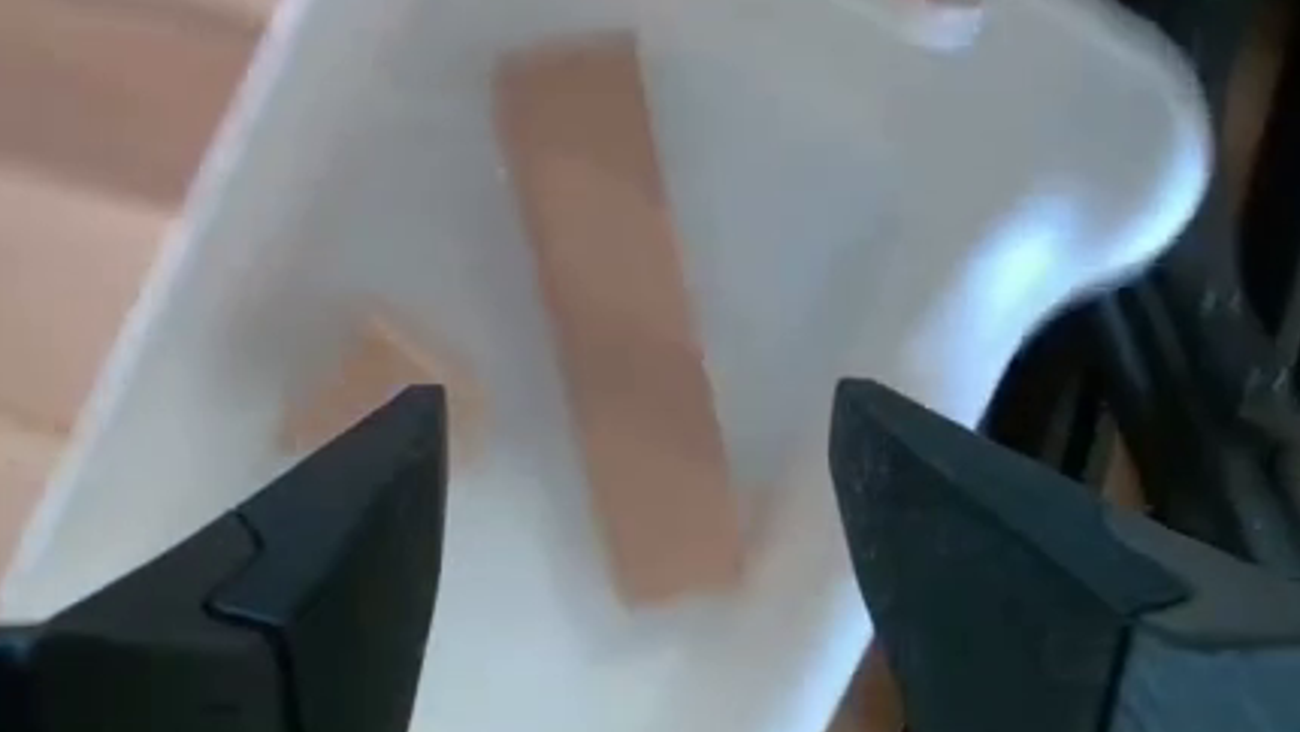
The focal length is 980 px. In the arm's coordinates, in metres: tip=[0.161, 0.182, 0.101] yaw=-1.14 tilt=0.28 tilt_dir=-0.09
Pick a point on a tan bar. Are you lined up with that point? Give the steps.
Tan bar: pixel (612, 313)
Spot straight below the gripper: (534, 275)
Gap right in the image ≈ 0.018 m
Gap up in the image ≈ -0.009 m
Image right, in the arm's axes = (cos(yaw), sin(yaw)) = (cos(-1.14), sin(-1.14)) = (0.418, -0.909)
Image up, in the arm's axes = (-sin(yaw), cos(yaw)) = (0.909, 0.418)
Move = gap right · image right + gap up · image up = 0.018 · (0.418, -0.909) + (-0.009) · (0.909, 0.418) = (-0.001, -0.020) m
New position = tip + move = (0.161, 0.182) + (-0.001, -0.020) = (0.160, 0.162) m
Length of the move = √((-0.001)² + (-0.020)²) = 0.02002 m
Lined up (within 0.02 m)? 0.02002 ≥ 0.02, so no
